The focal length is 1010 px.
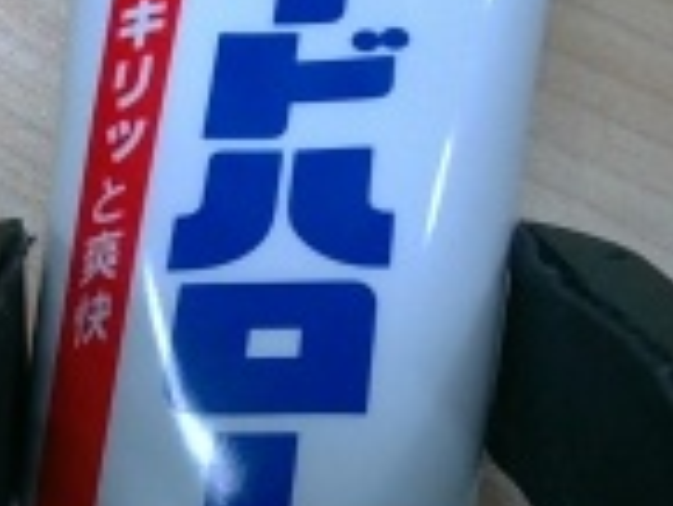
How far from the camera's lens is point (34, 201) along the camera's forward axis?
0.118 metres

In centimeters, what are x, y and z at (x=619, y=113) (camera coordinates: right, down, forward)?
(3.3, -1.6, 12.5)

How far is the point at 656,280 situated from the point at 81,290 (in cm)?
4.8

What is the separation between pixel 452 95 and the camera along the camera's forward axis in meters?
0.090

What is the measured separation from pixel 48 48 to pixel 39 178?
17 mm

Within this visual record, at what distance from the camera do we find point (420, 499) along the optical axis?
0.276 ft

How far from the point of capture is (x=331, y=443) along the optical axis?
0.082 meters

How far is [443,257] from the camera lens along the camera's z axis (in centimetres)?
8.8

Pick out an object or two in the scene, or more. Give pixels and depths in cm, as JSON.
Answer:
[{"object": "toothpaste tube", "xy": [290, 206], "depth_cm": 8.5}]

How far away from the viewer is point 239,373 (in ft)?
0.269

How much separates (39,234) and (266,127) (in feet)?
0.140

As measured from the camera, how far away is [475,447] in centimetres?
9.0

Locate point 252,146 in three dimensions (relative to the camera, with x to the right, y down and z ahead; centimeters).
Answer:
(-0.7, -0.9, 8.6)

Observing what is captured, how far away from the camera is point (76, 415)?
0.082 m

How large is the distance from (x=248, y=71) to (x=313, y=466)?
3.4 cm
